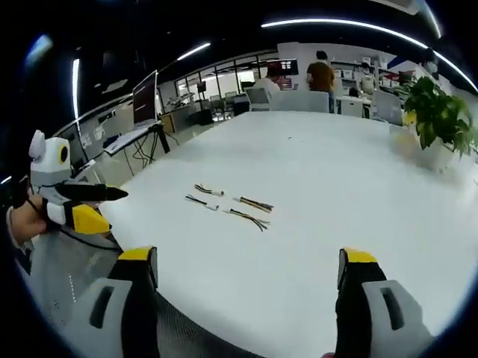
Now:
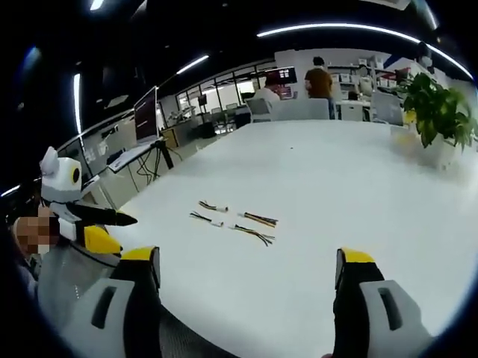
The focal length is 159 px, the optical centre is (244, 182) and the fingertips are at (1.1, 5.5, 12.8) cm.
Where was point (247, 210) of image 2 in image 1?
[243, 195]
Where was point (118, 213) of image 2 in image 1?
[108, 188]
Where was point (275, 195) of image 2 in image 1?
[272, 182]
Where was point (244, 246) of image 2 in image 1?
[239, 231]
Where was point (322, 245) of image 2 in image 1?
[318, 234]
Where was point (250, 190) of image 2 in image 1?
[247, 176]
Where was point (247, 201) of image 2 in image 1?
[244, 187]
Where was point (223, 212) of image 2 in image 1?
[219, 196]
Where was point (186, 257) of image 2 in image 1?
[180, 241]
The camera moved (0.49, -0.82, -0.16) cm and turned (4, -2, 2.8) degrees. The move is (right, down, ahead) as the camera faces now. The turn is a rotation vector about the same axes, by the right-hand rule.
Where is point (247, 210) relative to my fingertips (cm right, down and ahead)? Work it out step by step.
In image 1: (243, 195)
Lens distortion: small
Without the rotation = (243, 195) rotated by (-4, 2, -2.8) degrees = (249, 206)
Parallax in y = 206 - 210 = -4 px, too small to triangulate
Depth by eye ≈ 32.4 cm
Right of the camera ≈ 0.7 cm
Down from the camera ≈ 6.0 cm
Offset = (right, down, depth) - fingertips = (0.7, 6.0, 32.4) - (1.1, 5.5, 12.8) = (-0.4, 0.5, 19.6) cm
Between the fingers? no
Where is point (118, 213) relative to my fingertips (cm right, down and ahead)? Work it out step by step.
In image 1: (108, 188)
Lens distortion: too large to triangulate
Depth by eye ≈ 21.2 cm
Right of the camera ≈ -22.5 cm
Down from the camera ≈ 5.7 cm
Offset = (right, down, depth) - fingertips = (-22.5, 5.7, 21.2) - (1.1, 5.5, 12.8) = (-23.6, 0.2, 8.4) cm
Between the fingers? no
